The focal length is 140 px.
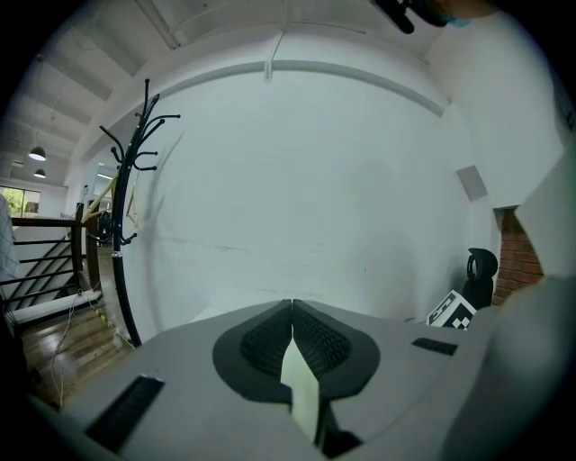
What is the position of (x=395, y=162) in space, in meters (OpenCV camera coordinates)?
(0.501, -0.330, 0.512)

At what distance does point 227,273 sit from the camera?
0.53 meters

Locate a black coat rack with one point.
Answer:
[122,183]

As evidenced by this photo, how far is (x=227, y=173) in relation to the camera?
0.54 metres

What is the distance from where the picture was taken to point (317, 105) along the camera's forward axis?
0.53 m

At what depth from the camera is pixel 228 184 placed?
533mm

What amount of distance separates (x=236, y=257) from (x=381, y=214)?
628 mm

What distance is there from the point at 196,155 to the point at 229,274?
593mm

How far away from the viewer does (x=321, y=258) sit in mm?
515

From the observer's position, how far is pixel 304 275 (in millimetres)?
516

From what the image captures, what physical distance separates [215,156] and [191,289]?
0.64 metres

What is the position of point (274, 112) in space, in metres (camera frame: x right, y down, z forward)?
(-0.073, -0.574, 0.533)

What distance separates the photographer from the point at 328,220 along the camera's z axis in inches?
20.36

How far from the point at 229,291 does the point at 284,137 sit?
0.71 metres

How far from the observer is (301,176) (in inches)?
20.59
